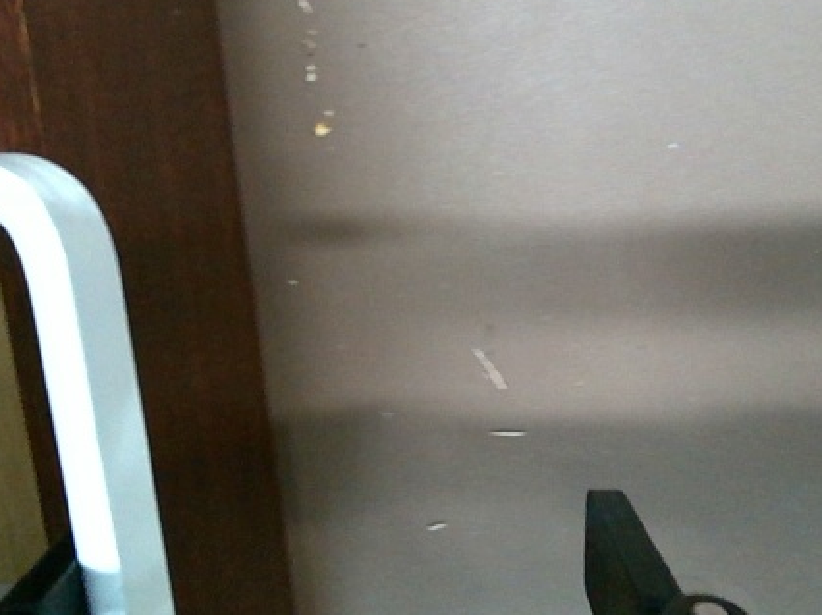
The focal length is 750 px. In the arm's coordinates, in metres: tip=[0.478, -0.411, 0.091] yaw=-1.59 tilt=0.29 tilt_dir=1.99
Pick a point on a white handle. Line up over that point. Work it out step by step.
White handle: at (80, 390)
Spot straight below the gripper: (457, 347)
Gap right in the image ≈ -0.027 m
Gap up in the image ≈ 0.047 m, ignoring height (the point only appears below the landing spot because of the viewpoint)
Image right, in the arm's axes = (cos(yaw), sin(yaw)) = (cos(-1.59), sin(-1.59)) = (-0.019, -1.000)
Image up, in the arm's axes = (-sin(yaw), cos(yaw)) = (1.000, -0.019)
Move = gap right · image right + gap up · image up = -0.027 · (-0.019, -1.000) + 0.047 · (1.000, -0.019) = (0.048, 0.026) m
New position = tip + move = (0.478, -0.411) + (0.048, 0.026) = (0.526, -0.385) m
Length of the move = √(0.048² + 0.026²) = 0.055 m
Lined up to begin with (within 0.02 m)? 0.055 ≥ 0.02, so no
